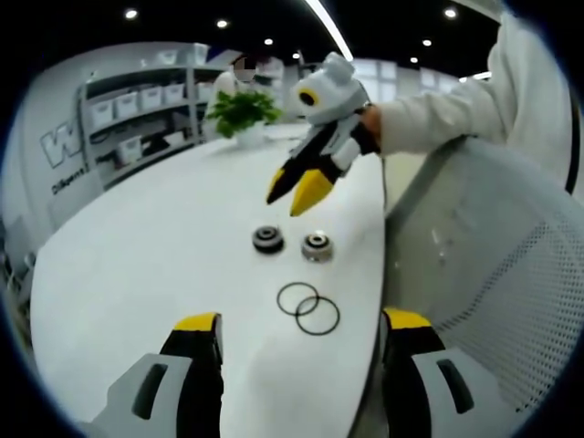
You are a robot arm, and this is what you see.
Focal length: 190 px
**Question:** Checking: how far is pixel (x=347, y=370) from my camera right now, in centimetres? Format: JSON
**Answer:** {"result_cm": 12.7}

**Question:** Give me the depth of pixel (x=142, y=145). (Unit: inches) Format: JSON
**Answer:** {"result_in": 64.2}

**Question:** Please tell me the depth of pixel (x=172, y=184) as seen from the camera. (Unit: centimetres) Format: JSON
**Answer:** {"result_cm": 52.4}

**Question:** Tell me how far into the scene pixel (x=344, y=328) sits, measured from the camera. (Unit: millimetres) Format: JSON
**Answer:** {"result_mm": 164}

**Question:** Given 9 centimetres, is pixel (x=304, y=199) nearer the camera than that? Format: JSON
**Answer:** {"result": false}

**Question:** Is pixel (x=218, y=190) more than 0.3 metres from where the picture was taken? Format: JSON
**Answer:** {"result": true}

